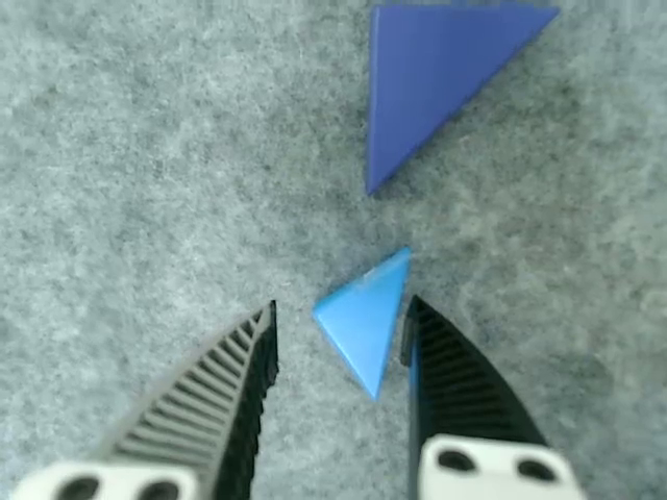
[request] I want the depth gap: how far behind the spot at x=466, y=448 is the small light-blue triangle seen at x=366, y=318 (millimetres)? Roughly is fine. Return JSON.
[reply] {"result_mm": 61}
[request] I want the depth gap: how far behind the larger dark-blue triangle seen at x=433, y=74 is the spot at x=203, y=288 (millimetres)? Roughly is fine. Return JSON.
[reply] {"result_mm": 22}
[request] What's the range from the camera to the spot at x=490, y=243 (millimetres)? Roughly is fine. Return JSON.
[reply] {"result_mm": 143}
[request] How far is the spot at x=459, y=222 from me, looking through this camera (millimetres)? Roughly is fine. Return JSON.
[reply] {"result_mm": 142}
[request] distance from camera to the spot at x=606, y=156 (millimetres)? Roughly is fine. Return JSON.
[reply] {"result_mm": 138}
